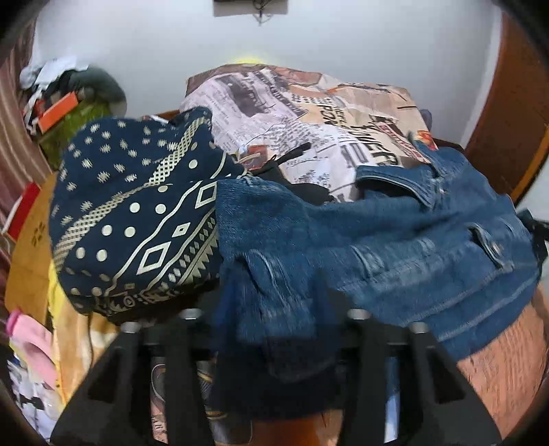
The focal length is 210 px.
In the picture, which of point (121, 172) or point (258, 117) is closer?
point (121, 172)

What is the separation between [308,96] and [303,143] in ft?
0.87

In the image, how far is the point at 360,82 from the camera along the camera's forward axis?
3.656 feet

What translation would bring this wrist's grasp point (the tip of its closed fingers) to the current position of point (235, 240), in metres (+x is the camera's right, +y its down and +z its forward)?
(-0.026, -0.022, 0.006)

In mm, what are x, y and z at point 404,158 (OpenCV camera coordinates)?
(196, -96, 267)

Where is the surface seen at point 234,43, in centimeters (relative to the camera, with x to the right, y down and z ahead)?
(-23.7, -102.6, 88.0)

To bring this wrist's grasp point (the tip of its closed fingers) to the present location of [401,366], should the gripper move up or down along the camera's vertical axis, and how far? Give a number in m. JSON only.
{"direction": "down", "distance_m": 0.022}

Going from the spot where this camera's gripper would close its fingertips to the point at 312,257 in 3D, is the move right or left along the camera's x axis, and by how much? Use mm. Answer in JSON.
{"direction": "right", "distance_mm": 24}

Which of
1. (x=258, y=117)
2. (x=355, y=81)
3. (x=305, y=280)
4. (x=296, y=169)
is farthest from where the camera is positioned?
(x=355, y=81)

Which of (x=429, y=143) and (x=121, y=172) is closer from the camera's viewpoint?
(x=121, y=172)

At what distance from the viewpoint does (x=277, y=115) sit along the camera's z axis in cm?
42.7

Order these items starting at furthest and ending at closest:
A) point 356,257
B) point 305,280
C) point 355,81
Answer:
point 355,81 → point 356,257 → point 305,280

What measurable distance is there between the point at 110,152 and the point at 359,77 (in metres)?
1.48

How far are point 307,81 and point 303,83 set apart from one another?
22 mm

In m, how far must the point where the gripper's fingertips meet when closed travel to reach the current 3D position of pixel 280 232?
0.03

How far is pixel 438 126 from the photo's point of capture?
135.0 centimetres

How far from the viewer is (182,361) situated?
5.1cm

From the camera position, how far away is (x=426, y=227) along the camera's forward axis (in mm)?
180

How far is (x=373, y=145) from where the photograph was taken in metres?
0.28

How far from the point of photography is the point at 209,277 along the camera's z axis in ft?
0.45

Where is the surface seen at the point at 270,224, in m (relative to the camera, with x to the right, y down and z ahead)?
(-0.003, 0.002, 0.145)

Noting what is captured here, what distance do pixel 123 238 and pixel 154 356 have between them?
0.08 meters

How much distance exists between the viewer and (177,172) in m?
0.15

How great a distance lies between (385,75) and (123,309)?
1.68 m

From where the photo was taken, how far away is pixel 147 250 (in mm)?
113

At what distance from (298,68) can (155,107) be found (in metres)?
0.97

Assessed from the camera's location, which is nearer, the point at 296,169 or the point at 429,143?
the point at 296,169
